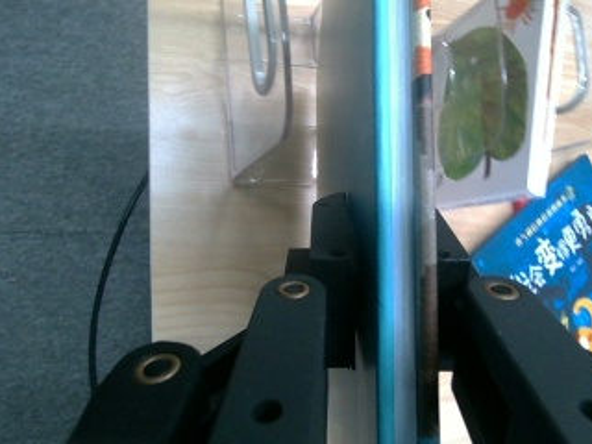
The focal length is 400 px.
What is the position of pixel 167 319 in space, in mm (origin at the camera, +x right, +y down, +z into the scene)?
(-93, 71, 303)

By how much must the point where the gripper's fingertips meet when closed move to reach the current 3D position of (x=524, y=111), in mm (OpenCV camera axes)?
(134, -76, 146)

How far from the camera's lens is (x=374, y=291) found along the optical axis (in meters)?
0.073

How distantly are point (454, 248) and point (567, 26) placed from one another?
1.023 ft

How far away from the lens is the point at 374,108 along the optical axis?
0.244 ft

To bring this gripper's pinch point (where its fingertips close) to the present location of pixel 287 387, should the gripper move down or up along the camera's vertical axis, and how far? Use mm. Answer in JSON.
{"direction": "down", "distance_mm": 20}

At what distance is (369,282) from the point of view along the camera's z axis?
78mm

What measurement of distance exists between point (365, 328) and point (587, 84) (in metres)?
0.302

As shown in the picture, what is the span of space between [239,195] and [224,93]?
82 mm

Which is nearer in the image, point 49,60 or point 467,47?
point 467,47

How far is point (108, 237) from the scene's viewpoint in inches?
35.26

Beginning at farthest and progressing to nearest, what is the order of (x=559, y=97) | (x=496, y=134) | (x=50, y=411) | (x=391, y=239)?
1. (x=50, y=411)
2. (x=559, y=97)
3. (x=496, y=134)
4. (x=391, y=239)

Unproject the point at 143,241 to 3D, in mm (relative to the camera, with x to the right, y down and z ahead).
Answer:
(-333, 43, 916)

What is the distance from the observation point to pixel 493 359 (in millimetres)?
61

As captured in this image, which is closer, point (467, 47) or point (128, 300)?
point (467, 47)

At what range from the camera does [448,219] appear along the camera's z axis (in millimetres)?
385

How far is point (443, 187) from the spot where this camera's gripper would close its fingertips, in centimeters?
24.0

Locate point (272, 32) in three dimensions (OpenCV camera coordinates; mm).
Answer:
(-11, -91, 195)

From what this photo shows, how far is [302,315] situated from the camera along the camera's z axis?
6.8cm

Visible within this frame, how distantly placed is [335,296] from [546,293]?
405mm

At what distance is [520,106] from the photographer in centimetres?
26.0

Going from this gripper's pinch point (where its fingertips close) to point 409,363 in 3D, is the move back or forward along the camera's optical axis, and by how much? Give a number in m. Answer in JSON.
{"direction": "back", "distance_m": 0.042}

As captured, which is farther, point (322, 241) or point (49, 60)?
point (49, 60)

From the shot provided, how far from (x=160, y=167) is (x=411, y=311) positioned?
27.3 centimetres

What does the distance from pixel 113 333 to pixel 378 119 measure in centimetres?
94.3

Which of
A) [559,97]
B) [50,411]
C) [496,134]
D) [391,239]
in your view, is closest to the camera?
[391,239]

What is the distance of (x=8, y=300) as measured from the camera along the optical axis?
83.6cm
